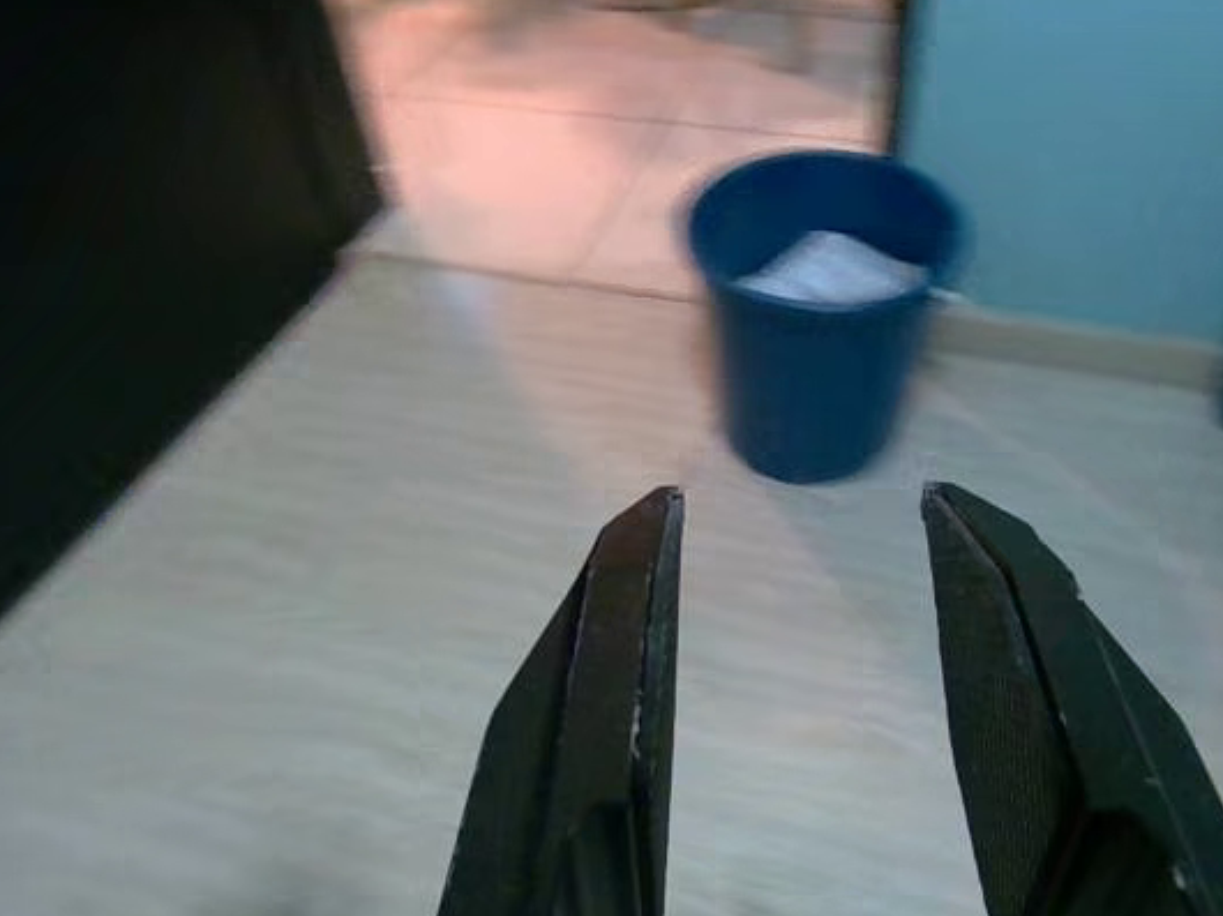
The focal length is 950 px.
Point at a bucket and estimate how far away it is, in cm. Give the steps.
Pixel: (822, 321)
Edges: (719, 335), (932, 292)
Size in the image = √((932 - 719)² + (335 - 292)²) = 217 px
Physical size ≈ 20.1 cm
Depth = focal length × physical size / size in the image = 950 × 20.1 / 217 = 88.0 cm
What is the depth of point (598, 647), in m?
0.08
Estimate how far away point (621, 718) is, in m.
0.07
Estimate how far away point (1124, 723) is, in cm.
7.1
